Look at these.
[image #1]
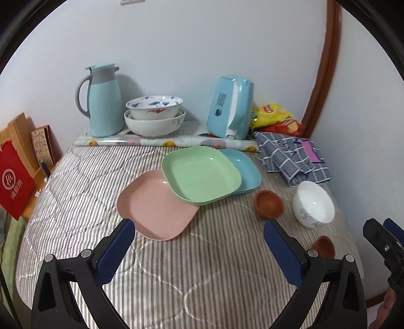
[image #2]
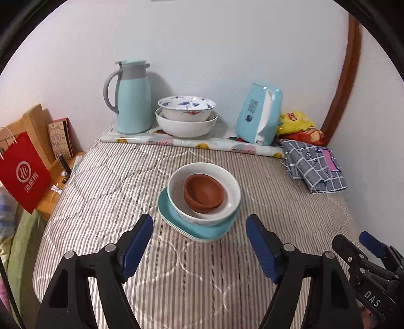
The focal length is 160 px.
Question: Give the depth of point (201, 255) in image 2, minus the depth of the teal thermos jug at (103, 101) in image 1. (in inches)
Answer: -4.7 inches

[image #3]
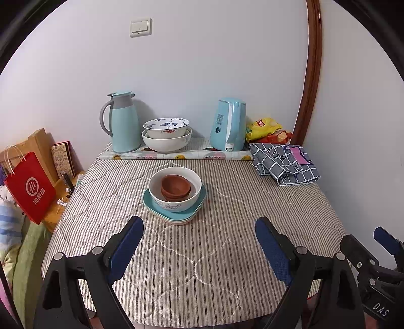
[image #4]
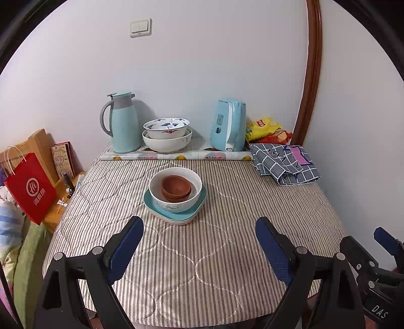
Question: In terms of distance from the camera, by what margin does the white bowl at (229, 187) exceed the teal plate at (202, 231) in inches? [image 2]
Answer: 1.5 inches

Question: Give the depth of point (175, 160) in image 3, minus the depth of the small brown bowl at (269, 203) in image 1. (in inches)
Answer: 9.2 inches

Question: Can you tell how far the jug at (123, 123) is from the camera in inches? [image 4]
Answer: 20.2 inches

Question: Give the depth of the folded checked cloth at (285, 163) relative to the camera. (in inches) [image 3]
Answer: 20.6 inches

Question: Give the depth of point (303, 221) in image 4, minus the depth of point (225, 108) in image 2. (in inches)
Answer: -7.8 inches

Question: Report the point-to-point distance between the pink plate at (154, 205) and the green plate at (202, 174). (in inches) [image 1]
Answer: 4.6 inches

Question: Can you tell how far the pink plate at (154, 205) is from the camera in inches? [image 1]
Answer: 11.5 inches

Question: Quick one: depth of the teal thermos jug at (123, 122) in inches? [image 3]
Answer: 20.1 inches

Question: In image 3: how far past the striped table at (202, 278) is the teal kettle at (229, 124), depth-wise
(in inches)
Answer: 11.0 inches

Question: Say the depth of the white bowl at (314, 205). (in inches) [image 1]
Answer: 12.3 inches

